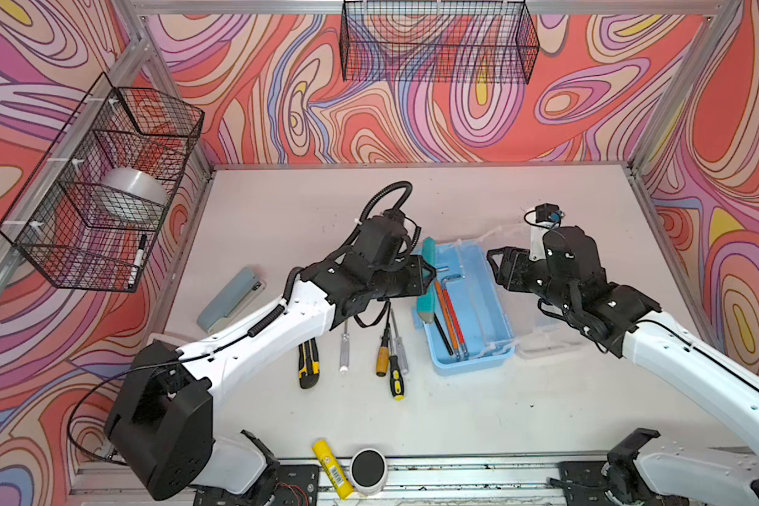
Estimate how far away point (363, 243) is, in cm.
63.0
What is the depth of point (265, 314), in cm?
51.3
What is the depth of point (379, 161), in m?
1.275
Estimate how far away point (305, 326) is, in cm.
54.2
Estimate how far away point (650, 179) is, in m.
1.235
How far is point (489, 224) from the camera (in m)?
0.996
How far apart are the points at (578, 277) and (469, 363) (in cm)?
30.4
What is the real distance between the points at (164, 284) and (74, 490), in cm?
42.0
